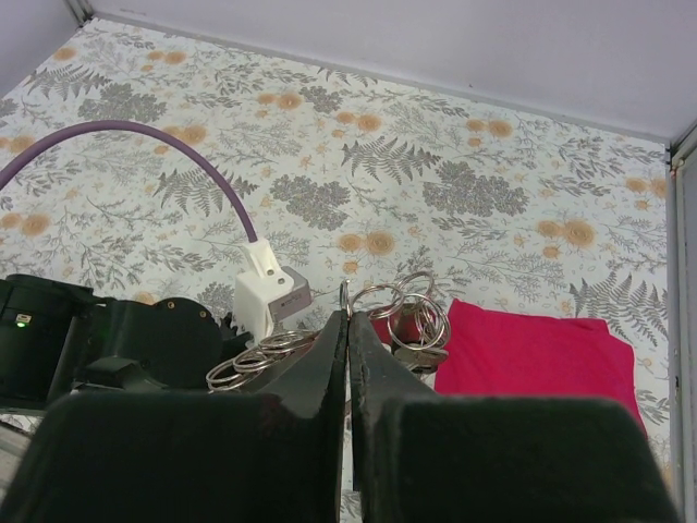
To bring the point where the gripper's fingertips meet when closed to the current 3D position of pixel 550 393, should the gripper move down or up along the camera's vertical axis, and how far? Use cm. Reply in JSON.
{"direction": "down", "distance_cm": 12.3}

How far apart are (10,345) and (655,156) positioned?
83.1 centimetres

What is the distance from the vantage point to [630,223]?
603 mm

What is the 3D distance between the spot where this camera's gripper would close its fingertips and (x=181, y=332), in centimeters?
15.8

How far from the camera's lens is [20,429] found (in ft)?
1.54

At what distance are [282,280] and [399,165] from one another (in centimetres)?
37.0

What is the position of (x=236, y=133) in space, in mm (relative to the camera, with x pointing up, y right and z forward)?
(217, -189, 696)

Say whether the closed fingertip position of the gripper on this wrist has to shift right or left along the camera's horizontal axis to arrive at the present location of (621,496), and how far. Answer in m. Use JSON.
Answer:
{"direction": "right", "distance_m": 0.019}

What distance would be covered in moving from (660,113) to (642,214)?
0.20m

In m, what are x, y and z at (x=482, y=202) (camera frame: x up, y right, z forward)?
(0.094, 0.191, 0.623)

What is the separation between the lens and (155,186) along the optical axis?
2.102 ft

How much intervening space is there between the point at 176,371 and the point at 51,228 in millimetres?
491

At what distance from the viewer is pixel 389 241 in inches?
23.21

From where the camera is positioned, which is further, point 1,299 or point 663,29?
point 663,29

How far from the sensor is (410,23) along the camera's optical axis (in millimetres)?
696

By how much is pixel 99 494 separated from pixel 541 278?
1.947 ft

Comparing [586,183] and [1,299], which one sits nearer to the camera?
[1,299]

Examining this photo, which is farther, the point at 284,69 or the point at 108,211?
the point at 284,69

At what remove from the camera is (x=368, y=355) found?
10.0 centimetres

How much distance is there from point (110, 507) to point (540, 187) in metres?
0.69

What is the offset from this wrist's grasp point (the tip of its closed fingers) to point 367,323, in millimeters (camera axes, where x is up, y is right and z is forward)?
(2, 5, -21)

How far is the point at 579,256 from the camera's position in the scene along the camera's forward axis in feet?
1.89

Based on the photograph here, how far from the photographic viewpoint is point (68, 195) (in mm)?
634

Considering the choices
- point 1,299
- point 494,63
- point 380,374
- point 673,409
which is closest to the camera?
point 380,374

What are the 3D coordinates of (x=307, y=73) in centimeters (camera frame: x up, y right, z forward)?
(35.1, -8.1, 77.2)

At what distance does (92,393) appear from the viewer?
35mm

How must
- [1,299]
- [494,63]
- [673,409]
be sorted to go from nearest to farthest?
1. [1,299]
2. [673,409]
3. [494,63]
